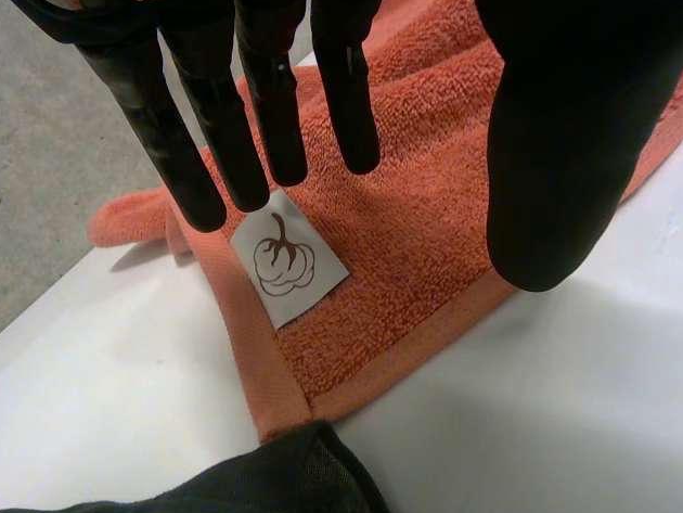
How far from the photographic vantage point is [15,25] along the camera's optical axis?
45.8cm

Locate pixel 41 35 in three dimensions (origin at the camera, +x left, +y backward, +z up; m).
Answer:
(0.335, -0.473, 0.247)

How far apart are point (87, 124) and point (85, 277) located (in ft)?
0.658

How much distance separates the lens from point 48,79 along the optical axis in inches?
18.85

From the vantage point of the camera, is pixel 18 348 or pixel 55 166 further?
pixel 55 166

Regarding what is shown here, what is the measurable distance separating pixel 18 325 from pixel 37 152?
0.194 meters

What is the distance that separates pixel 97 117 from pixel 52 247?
0.165 metres

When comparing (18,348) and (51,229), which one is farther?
(51,229)

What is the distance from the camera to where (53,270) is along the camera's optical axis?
49.4 cm

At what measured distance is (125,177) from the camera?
1.765 ft

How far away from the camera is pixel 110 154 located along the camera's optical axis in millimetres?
524

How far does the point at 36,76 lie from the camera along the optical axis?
1.546ft

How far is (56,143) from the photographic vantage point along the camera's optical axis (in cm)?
48.8

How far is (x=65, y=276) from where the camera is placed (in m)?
0.482

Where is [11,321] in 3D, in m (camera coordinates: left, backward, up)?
(0.369, -0.470, -0.073)

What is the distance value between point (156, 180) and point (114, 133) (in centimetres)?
7.3

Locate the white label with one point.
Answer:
[286,255]

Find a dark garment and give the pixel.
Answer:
(284,481)
